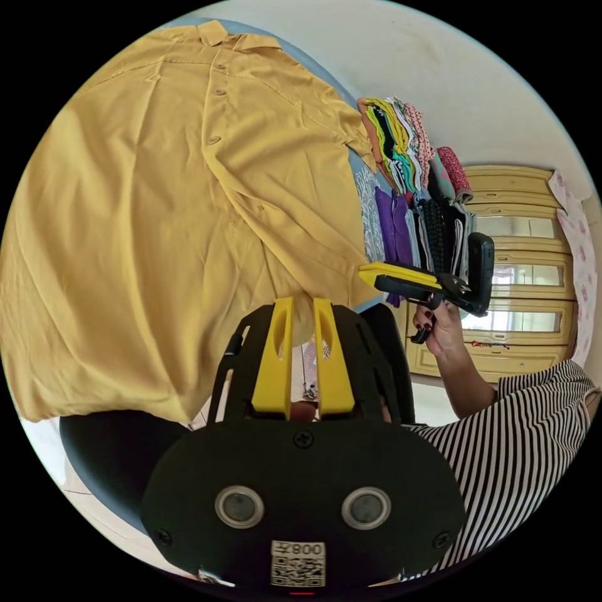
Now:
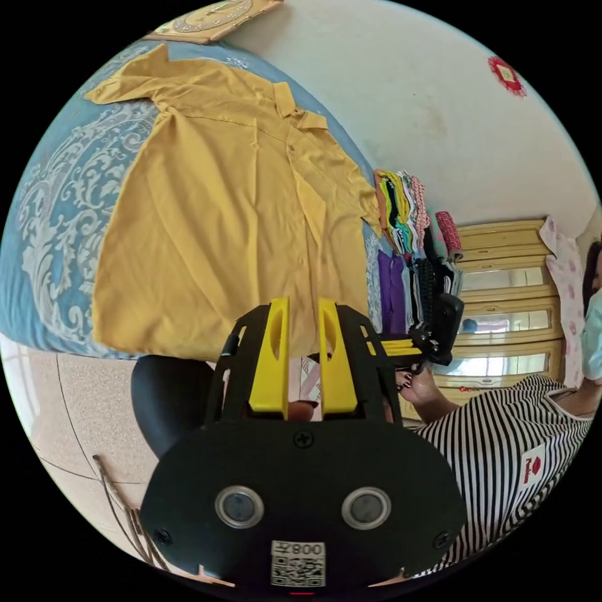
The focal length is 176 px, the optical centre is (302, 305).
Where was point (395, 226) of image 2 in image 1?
[392, 157]
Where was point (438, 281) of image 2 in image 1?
[447, 226]
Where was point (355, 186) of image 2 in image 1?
[331, 107]
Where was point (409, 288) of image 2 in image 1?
[415, 234]
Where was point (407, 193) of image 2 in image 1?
[403, 120]
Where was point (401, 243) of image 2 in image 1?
[401, 180]
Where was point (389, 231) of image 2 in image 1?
[386, 165]
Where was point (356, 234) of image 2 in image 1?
[340, 163]
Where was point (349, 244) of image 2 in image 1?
[331, 176]
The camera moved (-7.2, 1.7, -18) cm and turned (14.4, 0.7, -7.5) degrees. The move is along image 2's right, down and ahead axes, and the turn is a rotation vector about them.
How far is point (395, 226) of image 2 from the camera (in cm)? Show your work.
Same point in image 1: (392, 157)
Lens distortion: too large to triangulate
Depth by eye: about 90.5 cm
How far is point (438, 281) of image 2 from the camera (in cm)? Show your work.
Same point in image 1: (447, 226)
Lens distortion: too large to triangulate
Depth by eye: about 110.0 cm
